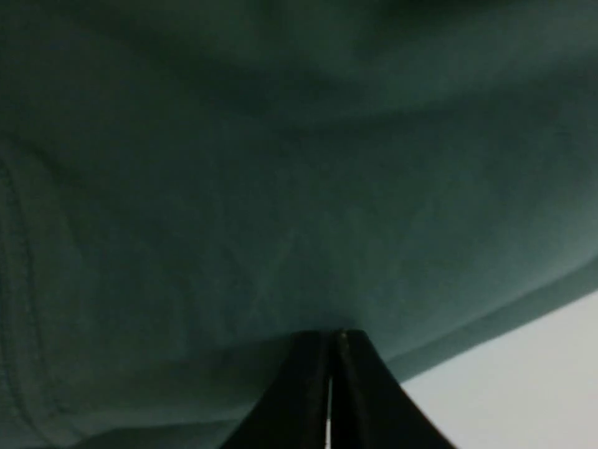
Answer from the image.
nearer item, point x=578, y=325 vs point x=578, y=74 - Point x=578, y=74.
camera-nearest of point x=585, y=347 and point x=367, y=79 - Point x=367, y=79.
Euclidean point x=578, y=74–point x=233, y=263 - 10.4 cm.
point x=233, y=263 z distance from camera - 13.7 cm.
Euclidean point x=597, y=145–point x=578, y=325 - 8.2 cm.
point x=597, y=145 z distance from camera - 15.1 cm.
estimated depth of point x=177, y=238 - 13.6 cm.
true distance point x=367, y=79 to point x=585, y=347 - 14.2 cm.
